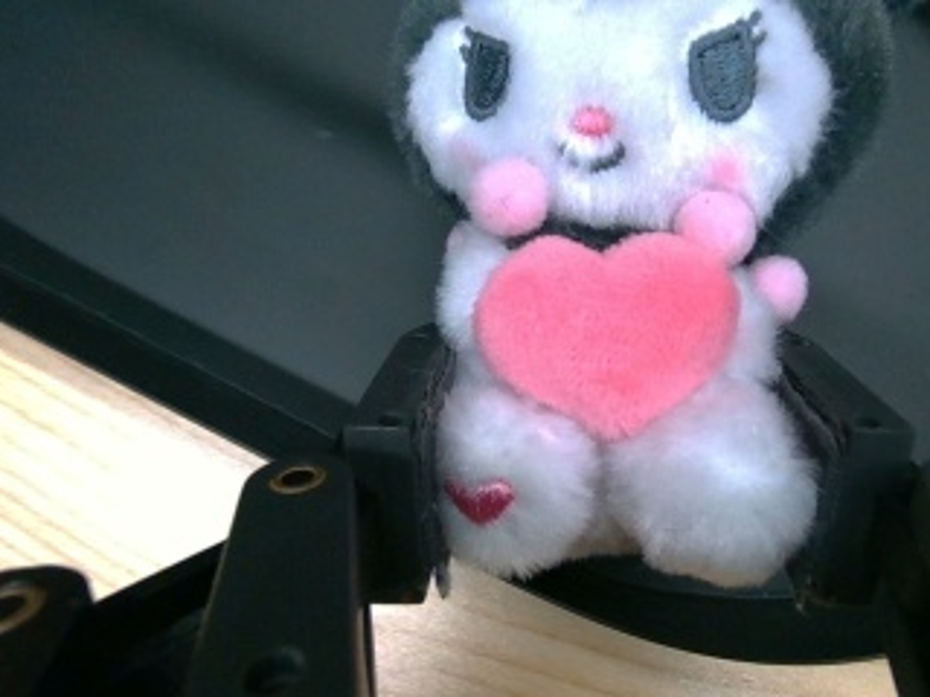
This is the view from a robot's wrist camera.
Set the gripper width for the pink heart at (605, 326): how wide is it? [centimeters]
Answer:
2.4 cm.
Depth reading at the pink heart at (605, 326)? [centimeters]
Answer:
6.6 cm.
Checking: how far is the pink heart at (605, 326) from the plush toy at (632, 132)? [centimeters]
Answer:
2.2 cm.
